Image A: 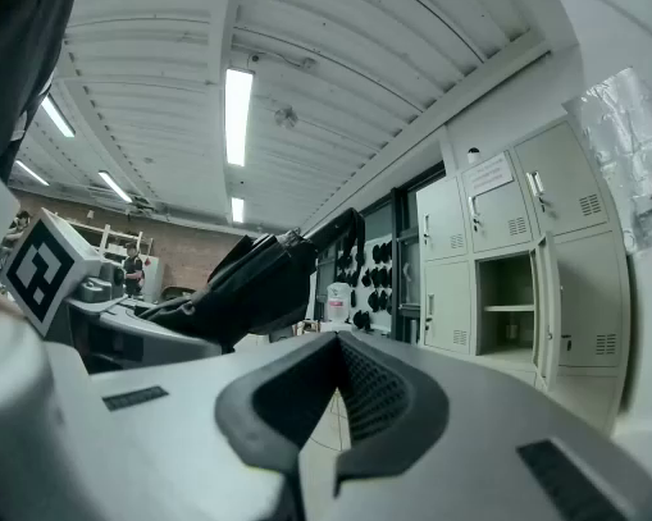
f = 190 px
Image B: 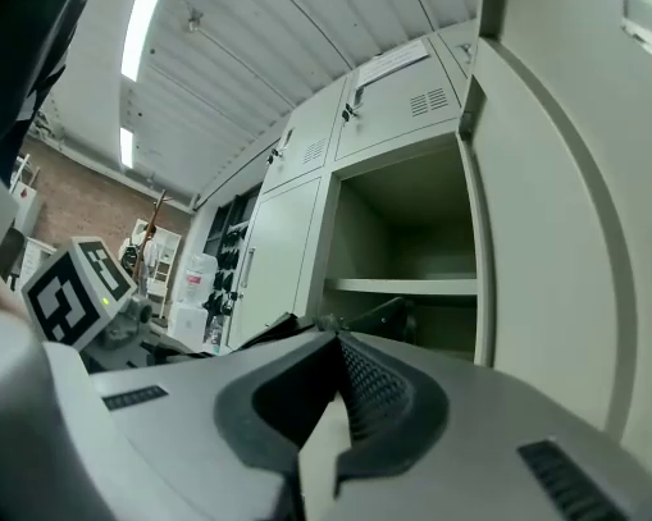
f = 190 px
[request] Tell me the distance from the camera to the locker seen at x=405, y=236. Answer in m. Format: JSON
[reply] {"answer_m": 0.64}
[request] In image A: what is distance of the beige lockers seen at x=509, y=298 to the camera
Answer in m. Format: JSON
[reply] {"answer_m": 0.81}
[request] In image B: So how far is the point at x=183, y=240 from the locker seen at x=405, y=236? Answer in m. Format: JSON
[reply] {"answer_m": 4.55}
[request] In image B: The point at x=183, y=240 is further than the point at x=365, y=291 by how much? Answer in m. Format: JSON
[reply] {"answer_m": 3.39}
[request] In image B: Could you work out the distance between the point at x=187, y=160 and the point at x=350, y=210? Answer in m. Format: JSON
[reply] {"answer_m": 3.47}
